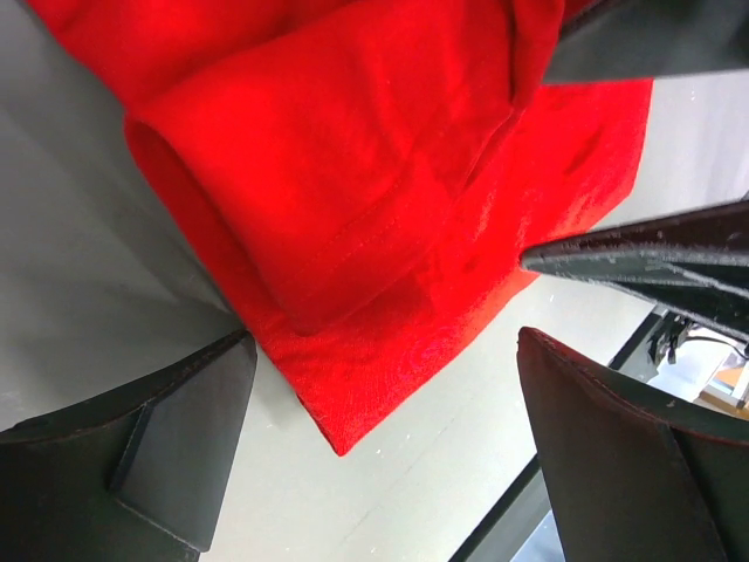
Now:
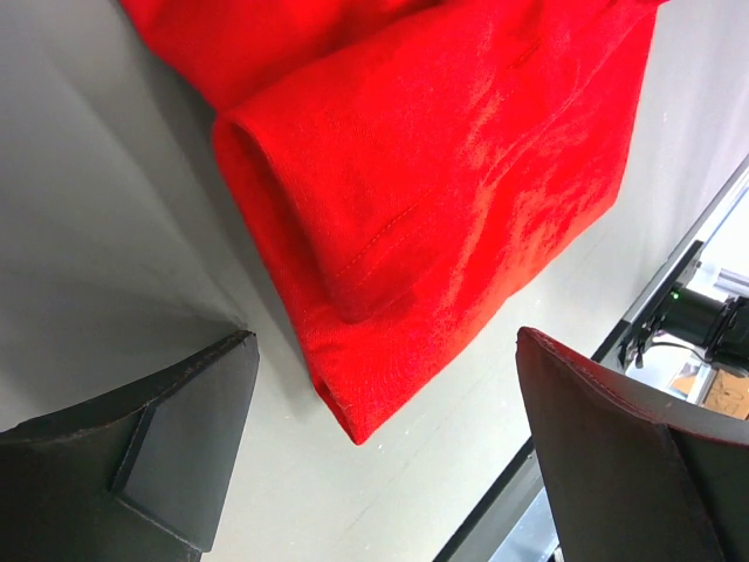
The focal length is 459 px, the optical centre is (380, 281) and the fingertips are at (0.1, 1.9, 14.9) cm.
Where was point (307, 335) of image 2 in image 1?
[267, 344]
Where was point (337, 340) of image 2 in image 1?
[303, 348]
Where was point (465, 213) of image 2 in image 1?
[437, 216]
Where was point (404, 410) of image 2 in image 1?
[396, 416]
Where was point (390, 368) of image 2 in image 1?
[371, 374]
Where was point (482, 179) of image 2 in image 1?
[459, 177]
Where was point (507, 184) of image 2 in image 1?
[503, 178]
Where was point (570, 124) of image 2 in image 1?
[571, 111]
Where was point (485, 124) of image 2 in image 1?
[455, 120]
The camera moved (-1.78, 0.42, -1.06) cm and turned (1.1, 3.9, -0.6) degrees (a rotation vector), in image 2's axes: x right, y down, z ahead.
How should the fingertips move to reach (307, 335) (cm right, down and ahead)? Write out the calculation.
In image 1: (267, 344)
Lens distortion: small
With the camera's turn undone = (267, 344) rotated by (-1.1, -3.9, 0.6) degrees = (232, 353)
Disparity in x = 232 - 307 = -75 px
Pixels from centre = 232 - 380 = -148 px
Depth = (focal length * move right - pixels from centre * move ahead) / disparity = (459 * (-1.78) - (-148) * (-1.06)) / (-75) = (-817.02 - 156.88) / (-75) = -973.9 / (-75) = 13.0 cm
Right of the camera = (x - centre x) * depth / focal length = (307 - 380) * 13.0 / 459 = -2.1 cm
Down from the camera = (y - centre y) * depth / focal length = (335 - 281) * 13.0 / 459 = 1.5 cm
From the fingertips = (right, down, depth) - fingertips = (-2.1, 1.5, 13.0) - (0.1, 1.9, 14.9) = (-2.2, -0.4, -1.9) cm
Between the fingers? maybe
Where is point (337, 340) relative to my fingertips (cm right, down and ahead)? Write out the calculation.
In image 1: (303, 348)
Lens distortion: small
With the camera's turn undone = (303, 348) rotated by (-1.1, -3.9, 0.6) degrees = (269, 357)
Disparity in x = 269 - 337 = -68 px
Pixels from centre = 269 - 380 = -111 px
Depth = (focal length * move right - pixels from centre * move ahead) / disparity = (459 * (-1.78) - (-111) * (-1.06)) / (-68) = (-817.02 - 117.66) / (-68) = -934.68 / (-68) = 13.7 cm
Right of the camera = (x - centre x) * depth / focal length = (337 - 380) * 13.7 / 459 = -1.3 cm
Down from the camera = (y - centre y) * depth / focal length = (340 - 281) * 13.7 / 459 = 1.8 cm
From the fingertips = (right, down, depth) - fingertips = (-1.3, 1.8, 13.7) - (0.1, 1.9, 14.9) = (-1.4, -0.1, -1.2) cm
Between the fingers? yes
